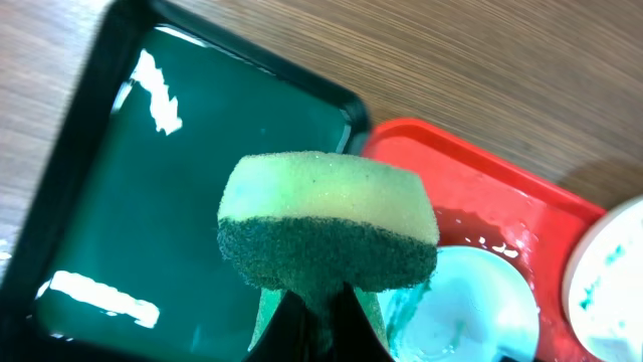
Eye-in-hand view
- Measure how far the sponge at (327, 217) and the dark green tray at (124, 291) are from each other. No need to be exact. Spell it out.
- Two hundred fifty-two millimetres
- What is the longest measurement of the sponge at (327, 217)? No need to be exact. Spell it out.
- Fifty-eight millimetres
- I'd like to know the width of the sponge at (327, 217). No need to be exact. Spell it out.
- Forty millimetres
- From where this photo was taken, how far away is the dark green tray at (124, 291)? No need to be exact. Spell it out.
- Two hundred fifty-seven millimetres
